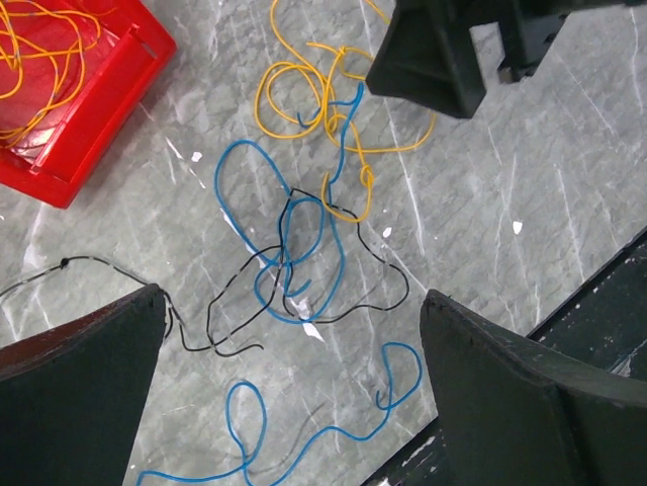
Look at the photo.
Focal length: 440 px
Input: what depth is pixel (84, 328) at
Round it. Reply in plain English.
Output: Somewhere near 10 cm.
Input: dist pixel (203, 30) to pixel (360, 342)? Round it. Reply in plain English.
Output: About 24 cm.
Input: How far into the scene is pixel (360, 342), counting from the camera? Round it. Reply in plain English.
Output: 31 cm from the camera.
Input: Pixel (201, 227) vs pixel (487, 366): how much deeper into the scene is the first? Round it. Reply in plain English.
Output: Depth difference is 20 cm.
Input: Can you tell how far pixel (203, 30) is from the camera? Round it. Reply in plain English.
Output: It's about 29 cm away.
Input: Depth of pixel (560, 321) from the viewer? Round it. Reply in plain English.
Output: That's 35 cm.
